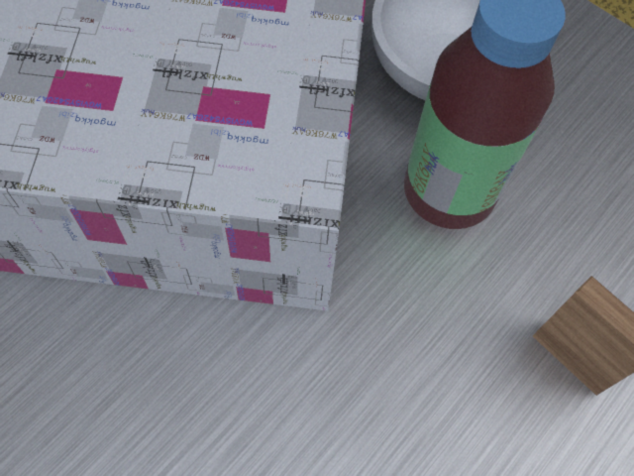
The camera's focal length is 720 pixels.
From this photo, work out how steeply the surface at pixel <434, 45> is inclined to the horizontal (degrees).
0°.
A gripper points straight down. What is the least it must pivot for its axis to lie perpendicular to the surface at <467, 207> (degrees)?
90°.
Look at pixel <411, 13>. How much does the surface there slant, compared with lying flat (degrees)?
44°.
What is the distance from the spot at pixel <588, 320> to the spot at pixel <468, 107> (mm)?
97 millimetres.
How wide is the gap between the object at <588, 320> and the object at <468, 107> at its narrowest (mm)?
57 millimetres.
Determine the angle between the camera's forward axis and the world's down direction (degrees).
26°.
